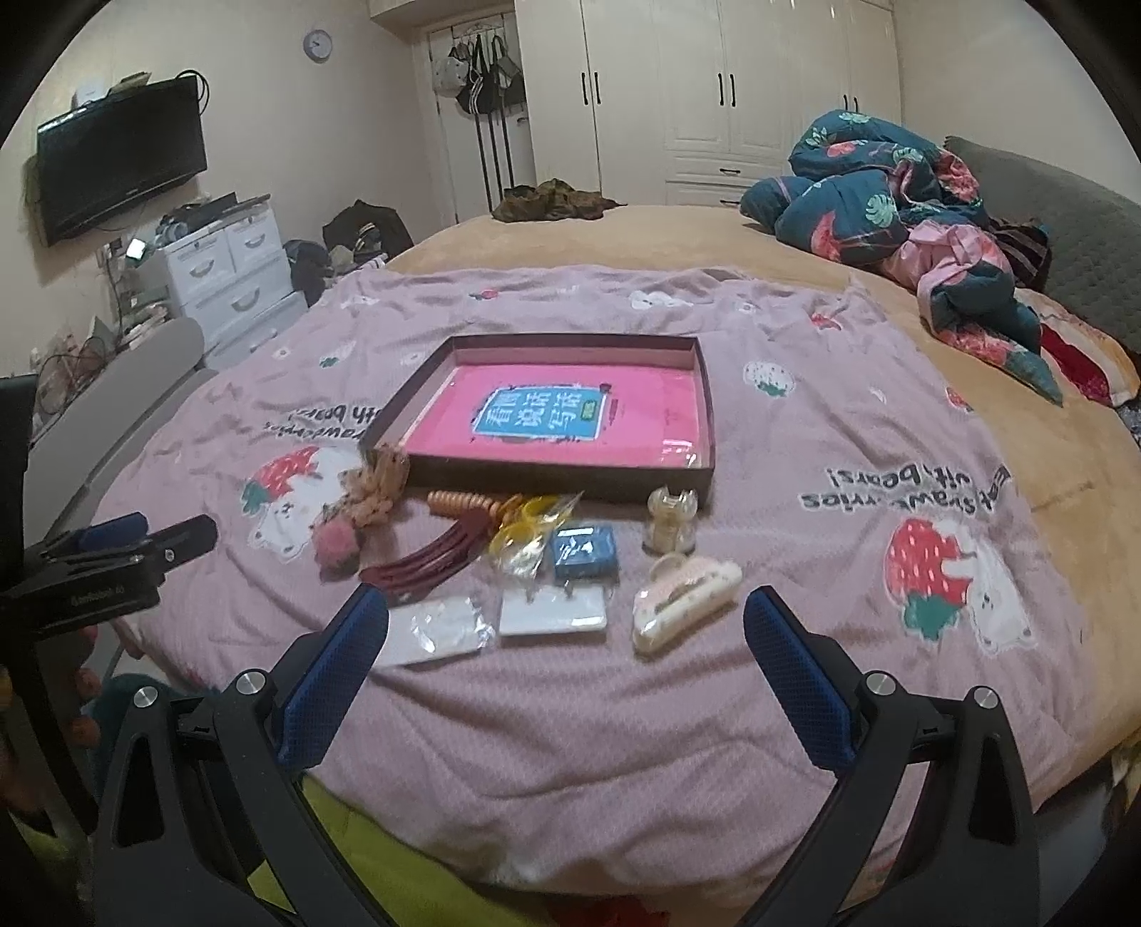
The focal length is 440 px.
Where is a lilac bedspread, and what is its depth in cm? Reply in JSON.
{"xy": [556, 764], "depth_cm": 18.8}
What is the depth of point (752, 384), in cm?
42.7
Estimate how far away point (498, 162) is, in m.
2.735
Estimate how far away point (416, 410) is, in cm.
45.4
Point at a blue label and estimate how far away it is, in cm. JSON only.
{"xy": [520, 410], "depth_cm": 44.1}
